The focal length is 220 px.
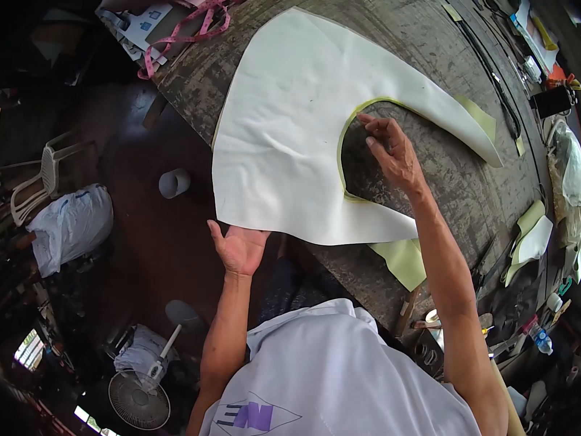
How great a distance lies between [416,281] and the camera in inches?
17.35

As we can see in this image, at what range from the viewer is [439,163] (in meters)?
0.38

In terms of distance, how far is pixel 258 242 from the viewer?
43.8 centimetres

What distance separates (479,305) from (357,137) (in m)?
0.66

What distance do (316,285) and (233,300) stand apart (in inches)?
11.43

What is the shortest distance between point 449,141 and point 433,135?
0.04 m

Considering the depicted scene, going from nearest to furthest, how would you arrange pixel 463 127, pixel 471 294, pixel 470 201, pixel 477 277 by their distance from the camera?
1. pixel 471 294
2. pixel 463 127
3. pixel 470 201
4. pixel 477 277

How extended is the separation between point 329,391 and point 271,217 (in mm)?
311

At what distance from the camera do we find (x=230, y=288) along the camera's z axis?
0.40m

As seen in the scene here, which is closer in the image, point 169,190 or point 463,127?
point 463,127

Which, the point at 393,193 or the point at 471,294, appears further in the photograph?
the point at 393,193

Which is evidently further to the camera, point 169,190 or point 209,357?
point 169,190

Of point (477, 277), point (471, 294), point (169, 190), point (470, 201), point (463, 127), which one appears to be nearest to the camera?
point (471, 294)

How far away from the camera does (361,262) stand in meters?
0.47

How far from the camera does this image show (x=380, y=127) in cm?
31.3

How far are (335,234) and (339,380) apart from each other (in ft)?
0.81

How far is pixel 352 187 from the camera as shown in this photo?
1.362ft

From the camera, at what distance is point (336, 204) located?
38.4 centimetres

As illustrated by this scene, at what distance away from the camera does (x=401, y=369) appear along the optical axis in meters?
0.24

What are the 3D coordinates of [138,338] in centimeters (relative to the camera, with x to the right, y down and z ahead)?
(-150.9, 111.9, 154.9)

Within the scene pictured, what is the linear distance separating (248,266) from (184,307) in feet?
6.18

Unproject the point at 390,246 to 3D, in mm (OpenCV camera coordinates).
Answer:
(202, 56, 418)

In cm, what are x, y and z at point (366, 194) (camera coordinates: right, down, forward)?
(14.9, -4.7, 41.8)
